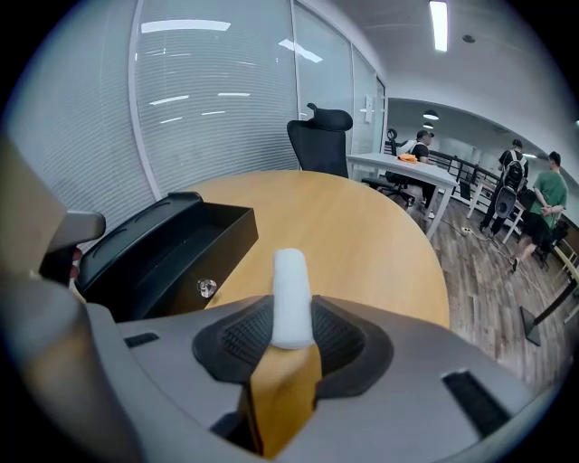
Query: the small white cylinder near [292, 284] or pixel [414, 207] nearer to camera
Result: small white cylinder near [292, 284]
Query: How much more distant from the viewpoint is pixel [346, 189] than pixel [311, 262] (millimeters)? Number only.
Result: 221
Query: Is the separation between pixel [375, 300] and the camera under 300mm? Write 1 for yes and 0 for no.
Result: 1
